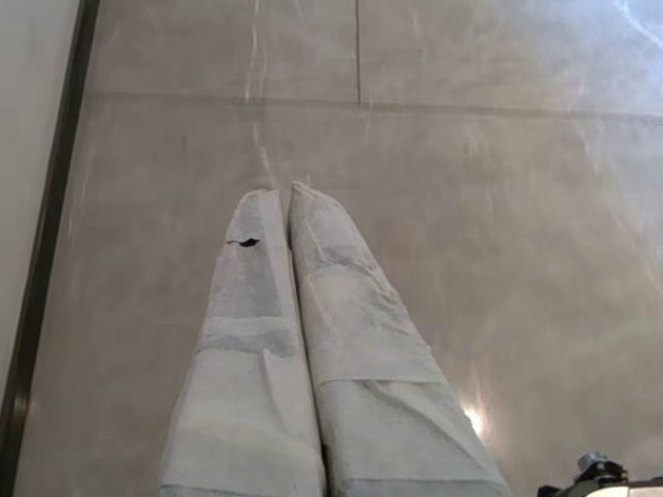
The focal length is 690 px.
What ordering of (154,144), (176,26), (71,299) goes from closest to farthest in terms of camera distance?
(71,299) → (154,144) → (176,26)

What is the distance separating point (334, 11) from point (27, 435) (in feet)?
2.247

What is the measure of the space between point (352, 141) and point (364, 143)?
0.015 m

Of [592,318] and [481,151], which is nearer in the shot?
[592,318]

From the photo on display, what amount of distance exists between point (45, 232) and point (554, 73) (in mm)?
690

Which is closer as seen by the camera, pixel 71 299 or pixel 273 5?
pixel 71 299

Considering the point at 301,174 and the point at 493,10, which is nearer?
the point at 301,174

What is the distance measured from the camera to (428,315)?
79.8 cm

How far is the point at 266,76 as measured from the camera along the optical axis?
914 mm

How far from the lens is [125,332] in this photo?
74.5cm

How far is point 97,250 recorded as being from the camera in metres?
0.782

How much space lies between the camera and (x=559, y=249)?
85.3 centimetres

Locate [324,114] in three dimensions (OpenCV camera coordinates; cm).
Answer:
(-1.3, -17.4, 89.7)

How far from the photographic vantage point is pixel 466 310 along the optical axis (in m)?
0.806

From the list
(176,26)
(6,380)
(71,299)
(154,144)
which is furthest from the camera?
(176,26)

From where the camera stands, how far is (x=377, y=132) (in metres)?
0.895

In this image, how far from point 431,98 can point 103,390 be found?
21.76 inches

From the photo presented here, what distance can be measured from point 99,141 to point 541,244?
0.553 meters

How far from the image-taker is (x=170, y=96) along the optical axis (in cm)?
88.4

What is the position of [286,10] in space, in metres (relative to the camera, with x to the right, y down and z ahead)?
(-0.066, -0.336, 0.965)

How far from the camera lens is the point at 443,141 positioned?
899 millimetres

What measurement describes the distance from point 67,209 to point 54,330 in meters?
0.154

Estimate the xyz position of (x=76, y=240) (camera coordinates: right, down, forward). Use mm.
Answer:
(-304, -9, 784)
